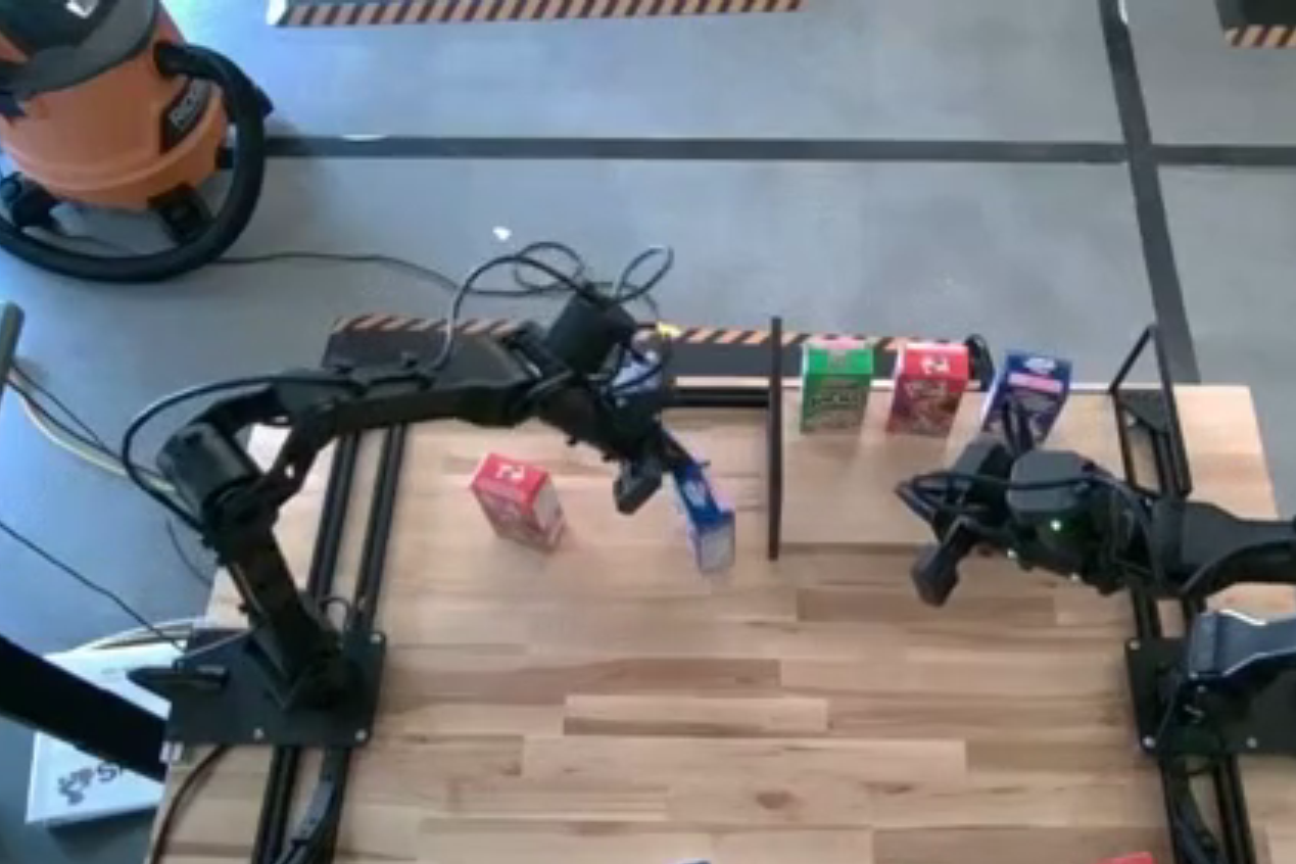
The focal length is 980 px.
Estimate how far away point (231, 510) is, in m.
0.697
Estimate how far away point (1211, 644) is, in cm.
90.5
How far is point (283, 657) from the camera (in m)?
0.894
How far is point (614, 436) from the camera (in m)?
0.963
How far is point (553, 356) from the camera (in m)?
0.891
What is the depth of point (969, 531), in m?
0.860
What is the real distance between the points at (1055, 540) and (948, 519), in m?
0.120
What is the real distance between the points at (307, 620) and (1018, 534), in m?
0.640
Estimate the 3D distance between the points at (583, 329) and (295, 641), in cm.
39.0
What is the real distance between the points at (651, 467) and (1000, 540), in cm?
33.0
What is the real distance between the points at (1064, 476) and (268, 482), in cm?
58.9
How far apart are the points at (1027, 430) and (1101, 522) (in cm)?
14.8
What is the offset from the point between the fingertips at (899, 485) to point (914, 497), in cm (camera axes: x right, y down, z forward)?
0.9, 1.3, -2.9
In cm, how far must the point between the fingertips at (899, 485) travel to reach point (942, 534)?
7.9
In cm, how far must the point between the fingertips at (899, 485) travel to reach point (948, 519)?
7.9
